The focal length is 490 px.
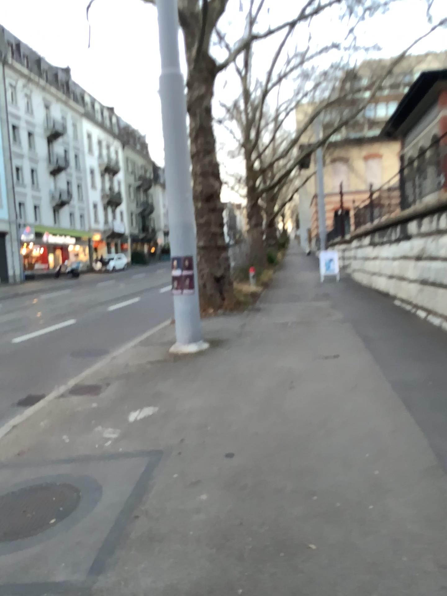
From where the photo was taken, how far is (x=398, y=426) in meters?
3.96

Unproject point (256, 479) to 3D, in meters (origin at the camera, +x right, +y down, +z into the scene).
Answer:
(0.23, 1.27, 3.30)

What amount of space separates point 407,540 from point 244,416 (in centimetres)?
213

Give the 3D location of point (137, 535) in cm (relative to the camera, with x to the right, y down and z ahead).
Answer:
(-48, 139, 278)

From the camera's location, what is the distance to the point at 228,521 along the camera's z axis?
9.28ft

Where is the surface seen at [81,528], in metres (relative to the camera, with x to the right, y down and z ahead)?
(-0.84, 1.42, 2.93)

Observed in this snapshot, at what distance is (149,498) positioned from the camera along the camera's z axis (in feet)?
10.5

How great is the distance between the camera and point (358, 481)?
3.15 m

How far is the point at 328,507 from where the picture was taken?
9.46 feet

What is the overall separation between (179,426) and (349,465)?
1645 millimetres

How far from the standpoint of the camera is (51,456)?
4.02 meters

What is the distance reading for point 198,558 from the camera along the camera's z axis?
2.51 m

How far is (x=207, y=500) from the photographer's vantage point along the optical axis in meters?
3.09

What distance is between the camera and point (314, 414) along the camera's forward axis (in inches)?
173
